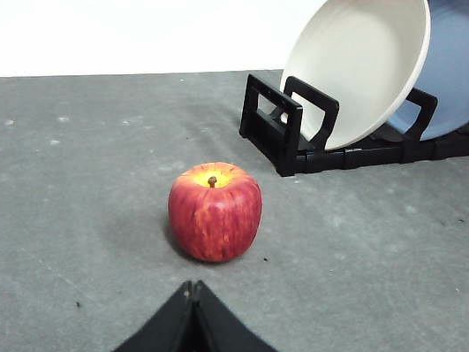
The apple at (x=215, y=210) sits 27.7 centimeters from the camera.
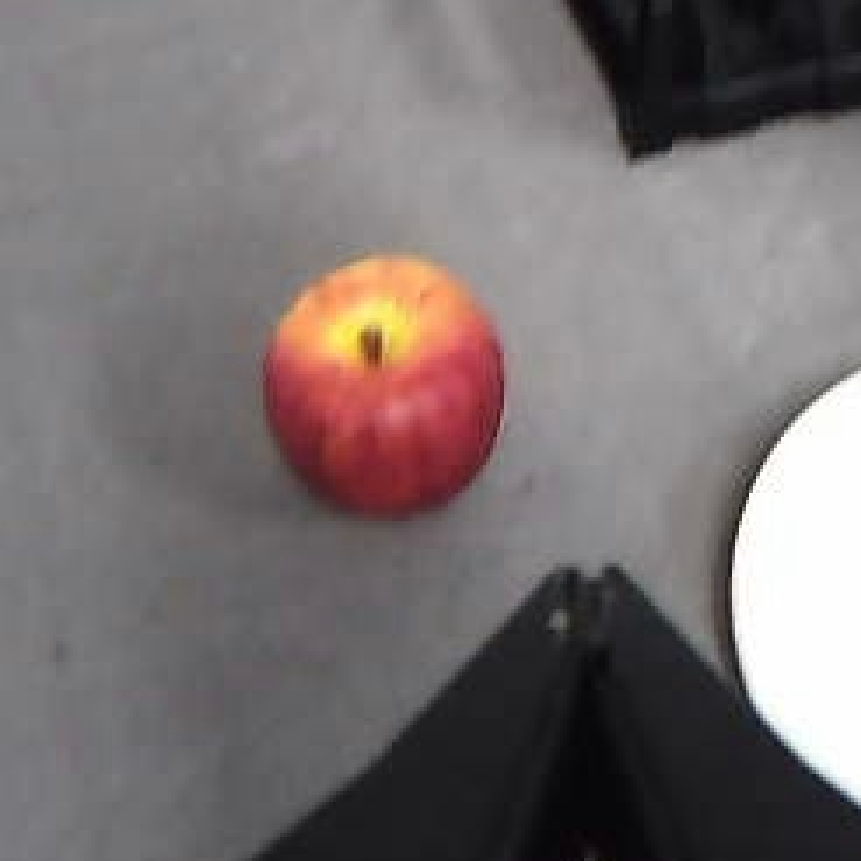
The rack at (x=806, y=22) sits 60.5 centimeters from the camera.
